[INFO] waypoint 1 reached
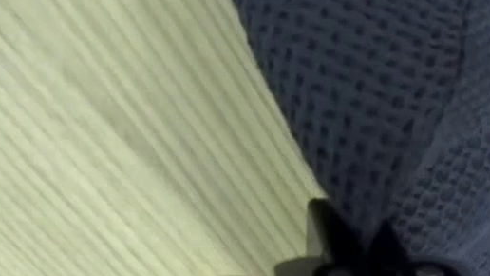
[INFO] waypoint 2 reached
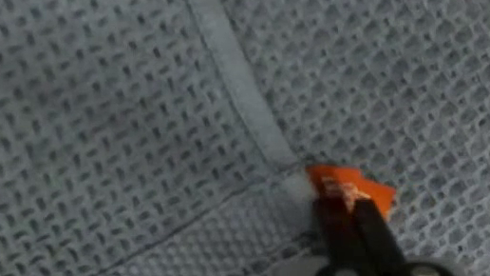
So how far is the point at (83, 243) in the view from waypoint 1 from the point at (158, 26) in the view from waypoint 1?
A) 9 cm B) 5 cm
A)
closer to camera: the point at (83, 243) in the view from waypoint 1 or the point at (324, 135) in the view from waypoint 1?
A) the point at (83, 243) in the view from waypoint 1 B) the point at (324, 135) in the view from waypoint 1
B)
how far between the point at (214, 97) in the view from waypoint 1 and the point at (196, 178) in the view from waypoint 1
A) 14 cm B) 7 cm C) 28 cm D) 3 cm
D)
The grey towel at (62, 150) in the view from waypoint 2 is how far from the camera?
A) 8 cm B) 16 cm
B)
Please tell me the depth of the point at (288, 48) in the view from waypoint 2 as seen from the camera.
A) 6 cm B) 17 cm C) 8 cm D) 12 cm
B)
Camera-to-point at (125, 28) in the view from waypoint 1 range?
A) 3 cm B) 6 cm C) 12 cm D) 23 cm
D)
